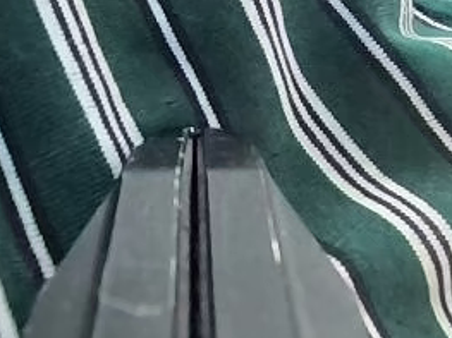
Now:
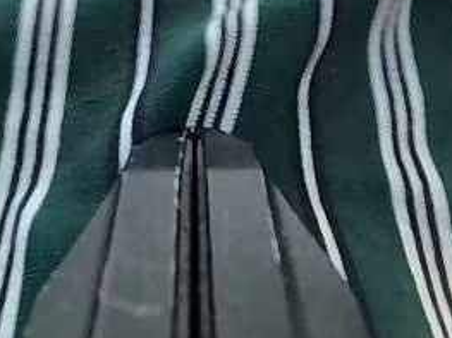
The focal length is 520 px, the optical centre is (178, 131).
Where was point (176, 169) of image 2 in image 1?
on the gripper
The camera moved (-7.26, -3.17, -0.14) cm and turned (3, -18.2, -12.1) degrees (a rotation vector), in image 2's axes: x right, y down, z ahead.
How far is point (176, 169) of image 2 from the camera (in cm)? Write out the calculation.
Match in image 1: it moves with the camera, so can't triangulate
Estimated depth ≈ 8.1 cm
